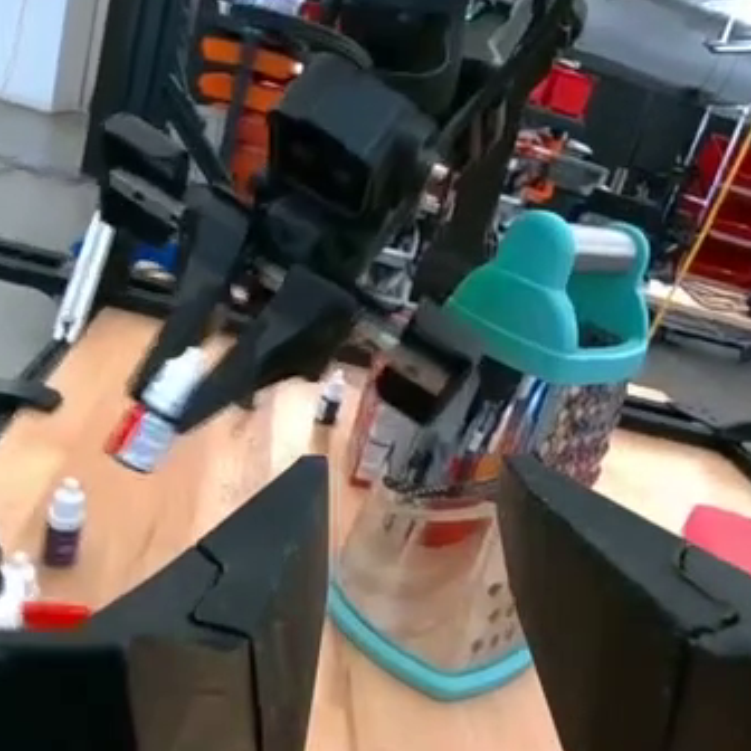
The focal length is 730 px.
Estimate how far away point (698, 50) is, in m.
4.713
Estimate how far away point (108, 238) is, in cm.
70.1
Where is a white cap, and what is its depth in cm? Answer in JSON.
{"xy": [182, 374], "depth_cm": 26.7}
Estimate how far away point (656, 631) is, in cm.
6.2
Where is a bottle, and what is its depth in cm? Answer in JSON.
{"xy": [65, 504], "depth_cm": 37.6}
